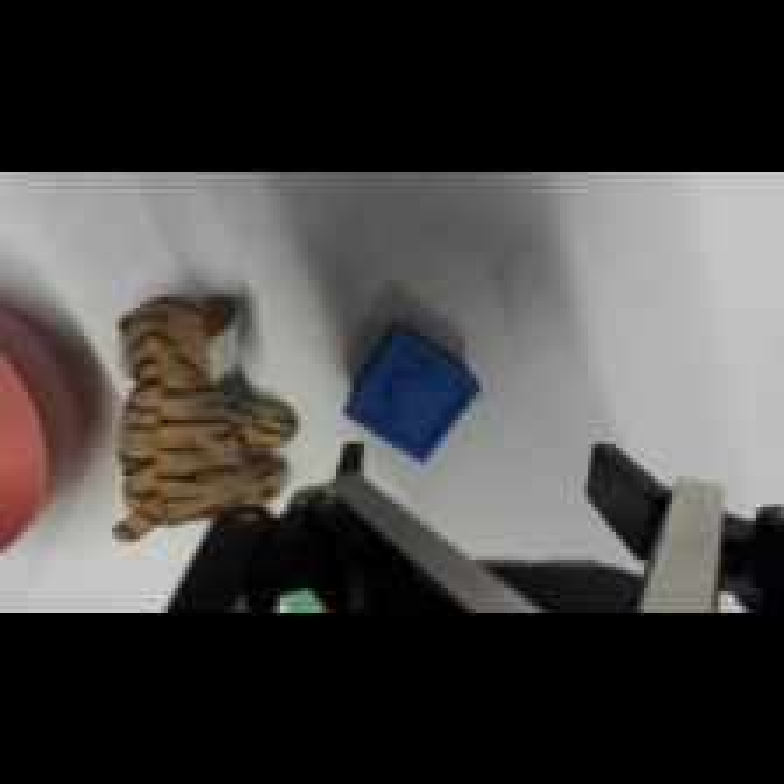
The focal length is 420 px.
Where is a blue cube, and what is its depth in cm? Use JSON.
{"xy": [411, 390], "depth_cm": 22.7}
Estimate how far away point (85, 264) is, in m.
0.255
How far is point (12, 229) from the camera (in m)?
0.249
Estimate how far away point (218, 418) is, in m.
0.231
